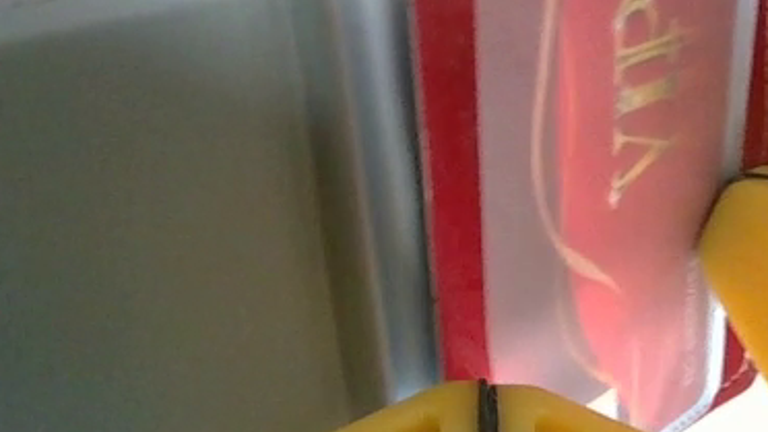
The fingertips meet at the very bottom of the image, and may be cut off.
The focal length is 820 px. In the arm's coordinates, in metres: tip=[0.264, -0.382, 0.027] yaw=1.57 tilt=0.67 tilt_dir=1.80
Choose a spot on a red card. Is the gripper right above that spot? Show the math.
Red card: at (593, 42)
Going straight down, the gripper lands at: (443, 387)
Gap right in the image ≈ 0.022 m
Gap up in the image ≈ 0.040 m
Image right, in the arm's axes = (cos(yaw), sin(yaw)) = (cos(1.57), sin(1.57)) = (0.001, 1.000)
Image up, in the arm's axes = (-sin(yaw), cos(yaw)) = (-1.000, 0.001)
Move = gap right · image right + gap up · image up = 0.022 · (0.001, 1.000) + 0.040 · (-1.000, 0.001) = (-0.040, 0.022) m
Goal = tip + move = (0.264, -0.382) + (-0.040, 0.022) = (0.224, -0.360) m
Length of the move = √((-0.040)² + 0.022²) = 0.046 m
Lined up (within 0.02 m)? 0.046 ≥ 0.02, so no
